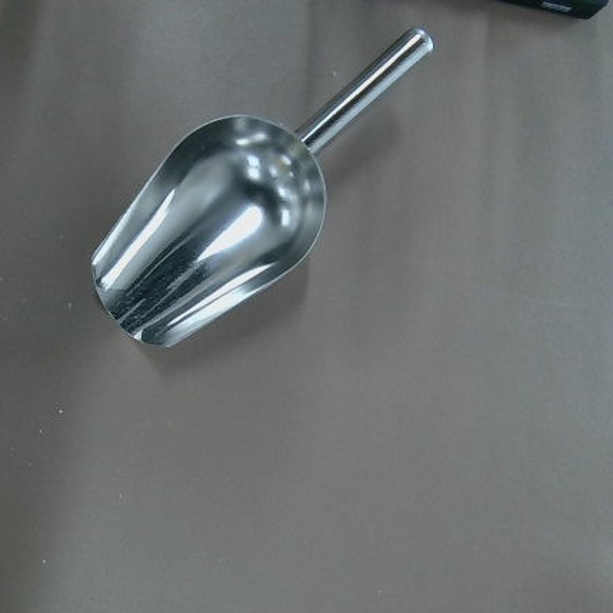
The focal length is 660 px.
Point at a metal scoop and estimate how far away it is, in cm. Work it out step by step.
Position in the image: (227, 215)
Opposite edges: (207, 123), (322, 221)
Size in pixels = √((322 − 207)² + (221 − 123)²) = 151 px
True size ≈ 8.5 cm
Distance from the camera = focal length × true size ÷ size in pixels = 660 × 8.5 ÷ 151 = 37.2 cm
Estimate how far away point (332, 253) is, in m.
0.41
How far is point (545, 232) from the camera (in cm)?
42.4
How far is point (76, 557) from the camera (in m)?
0.38
